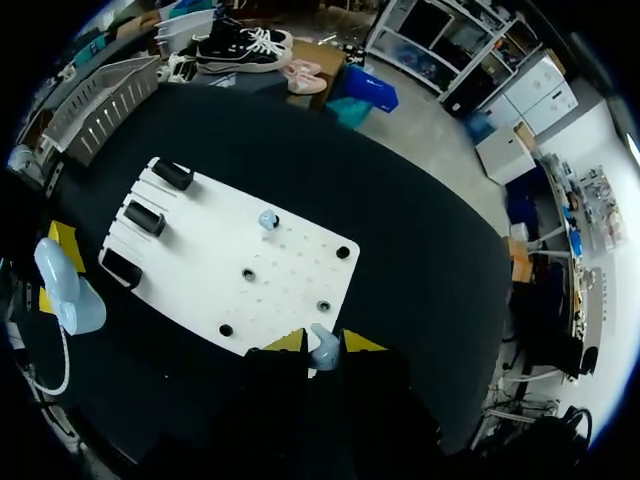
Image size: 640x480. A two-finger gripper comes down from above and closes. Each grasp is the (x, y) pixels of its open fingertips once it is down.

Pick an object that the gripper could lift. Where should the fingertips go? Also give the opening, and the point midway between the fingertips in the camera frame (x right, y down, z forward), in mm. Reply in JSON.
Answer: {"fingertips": [[250, 224], [284, 230]], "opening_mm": 36, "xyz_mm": [-58, -24, 207]}

